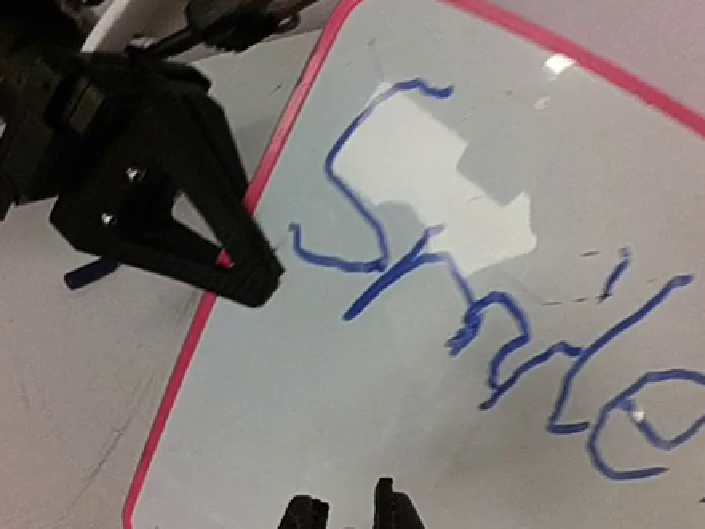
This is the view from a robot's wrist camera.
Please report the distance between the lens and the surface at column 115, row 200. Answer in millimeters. 187
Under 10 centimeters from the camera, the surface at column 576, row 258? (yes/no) no
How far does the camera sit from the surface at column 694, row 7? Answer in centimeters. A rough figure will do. 40
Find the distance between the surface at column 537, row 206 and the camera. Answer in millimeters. 165
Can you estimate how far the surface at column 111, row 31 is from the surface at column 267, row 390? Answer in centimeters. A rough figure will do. 15
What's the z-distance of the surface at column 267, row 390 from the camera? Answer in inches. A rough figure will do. 8
